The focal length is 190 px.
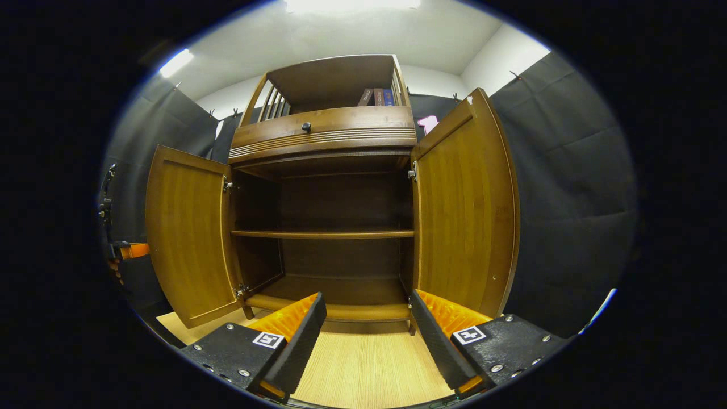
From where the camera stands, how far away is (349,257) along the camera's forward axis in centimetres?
85.5

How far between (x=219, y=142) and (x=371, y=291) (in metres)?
1.52

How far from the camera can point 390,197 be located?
2.684 ft

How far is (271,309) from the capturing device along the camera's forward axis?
0.45 metres

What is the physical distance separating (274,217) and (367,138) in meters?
0.59

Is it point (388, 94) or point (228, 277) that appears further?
point (388, 94)

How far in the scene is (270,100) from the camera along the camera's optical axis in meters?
0.70

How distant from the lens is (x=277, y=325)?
3.21 inches

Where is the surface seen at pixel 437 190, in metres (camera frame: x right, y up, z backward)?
(0.139, 0.040, -0.329)

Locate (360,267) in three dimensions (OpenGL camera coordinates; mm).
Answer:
(-24, -330, -852)

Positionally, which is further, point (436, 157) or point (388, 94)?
point (388, 94)

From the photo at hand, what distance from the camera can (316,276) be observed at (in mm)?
850

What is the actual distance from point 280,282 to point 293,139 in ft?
2.28

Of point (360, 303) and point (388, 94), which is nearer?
point (360, 303)

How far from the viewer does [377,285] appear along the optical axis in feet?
2.49

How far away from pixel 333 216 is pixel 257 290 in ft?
1.65

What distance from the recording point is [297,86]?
70.6cm

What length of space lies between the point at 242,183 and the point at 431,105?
50.62 inches

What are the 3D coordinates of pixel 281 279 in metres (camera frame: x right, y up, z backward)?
(-0.409, -0.394, -0.761)

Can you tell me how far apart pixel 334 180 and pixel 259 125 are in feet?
1.48

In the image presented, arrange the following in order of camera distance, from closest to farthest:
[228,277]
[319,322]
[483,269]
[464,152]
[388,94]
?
1. [319,322]
2. [483,269]
3. [464,152]
4. [228,277]
5. [388,94]

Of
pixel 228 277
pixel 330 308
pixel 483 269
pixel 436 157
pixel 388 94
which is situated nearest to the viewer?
pixel 483 269

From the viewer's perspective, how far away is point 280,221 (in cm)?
82.0
